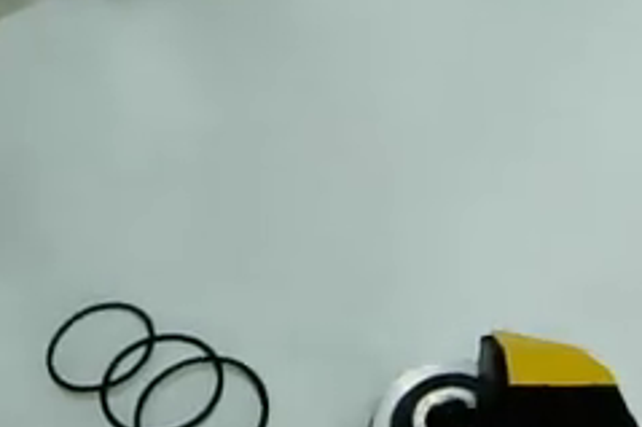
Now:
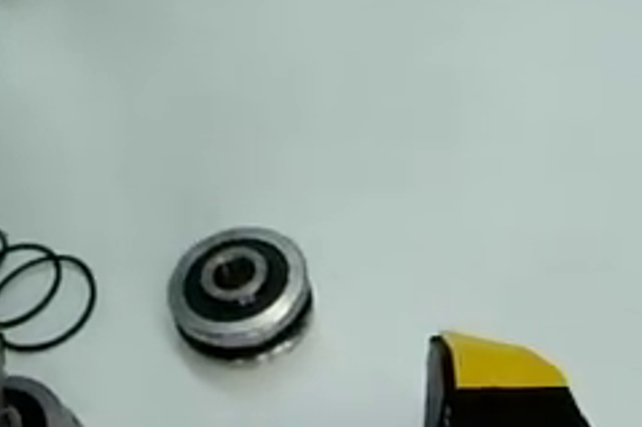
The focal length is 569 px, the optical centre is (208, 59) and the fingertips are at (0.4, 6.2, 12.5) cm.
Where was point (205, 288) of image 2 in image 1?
out of view
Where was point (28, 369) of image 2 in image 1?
out of view
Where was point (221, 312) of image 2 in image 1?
out of view
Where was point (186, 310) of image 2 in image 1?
out of view
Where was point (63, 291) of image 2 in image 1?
[227, 401]
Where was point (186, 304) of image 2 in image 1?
out of view
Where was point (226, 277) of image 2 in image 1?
[440, 423]
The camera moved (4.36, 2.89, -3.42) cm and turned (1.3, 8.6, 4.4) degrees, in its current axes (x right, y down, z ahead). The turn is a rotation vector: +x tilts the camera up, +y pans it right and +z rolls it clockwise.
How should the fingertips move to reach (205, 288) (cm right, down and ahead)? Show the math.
Match in image 1: out of view, so can't triangulate
Estimated depth ≈ 15.1 cm
Right of the camera ≈ -0.1 cm
Down from the camera ≈ 6.5 cm
Offset = (right, down, depth) − fingertips = (-0.1, 6.5, 15.1) − (0.4, 6.2, 12.5) = (-0.5, 0.3, 2.6) cm
Between the fingers? no
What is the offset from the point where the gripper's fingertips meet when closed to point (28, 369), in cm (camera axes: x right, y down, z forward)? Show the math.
Match in image 1: out of view, so can't triangulate
Estimated depth ≈ 15.9 cm
Right of the camera ≈ -5.9 cm
Down from the camera ≈ 10.1 cm
Offset = (right, down, depth) − fingertips = (-5.9, 10.1, 15.9) − (0.4, 6.2, 12.5) = (-6.3, 3.9, 3.4) cm
Between the fingers? no
